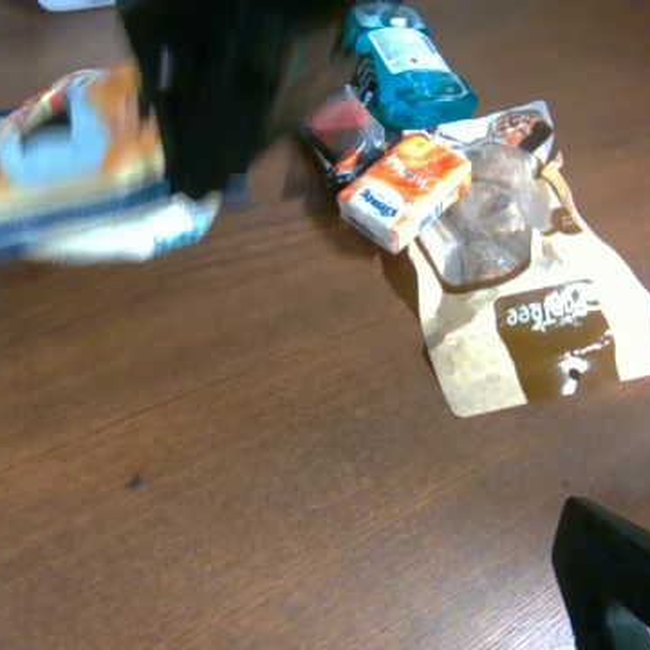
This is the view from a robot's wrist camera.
the small orange packet @ [416, 181] observed depth = 38 cm
the small orange packet @ [416, 181] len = 8 cm
grip width for the small orange packet @ [416, 181] = 5 cm
